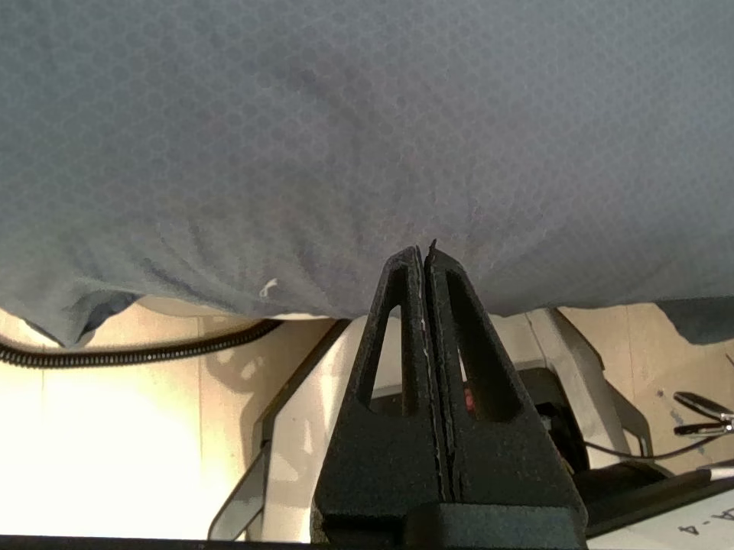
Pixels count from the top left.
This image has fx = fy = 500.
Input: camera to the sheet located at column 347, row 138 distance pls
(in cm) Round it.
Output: 22 cm
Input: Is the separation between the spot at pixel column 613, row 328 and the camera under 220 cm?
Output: yep
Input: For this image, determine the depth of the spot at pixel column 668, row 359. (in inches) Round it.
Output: 39 in
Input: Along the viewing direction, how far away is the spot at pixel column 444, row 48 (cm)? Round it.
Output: 24 cm
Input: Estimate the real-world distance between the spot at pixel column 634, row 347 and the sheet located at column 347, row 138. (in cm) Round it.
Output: 94 cm
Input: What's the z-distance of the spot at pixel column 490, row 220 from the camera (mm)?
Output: 261 mm
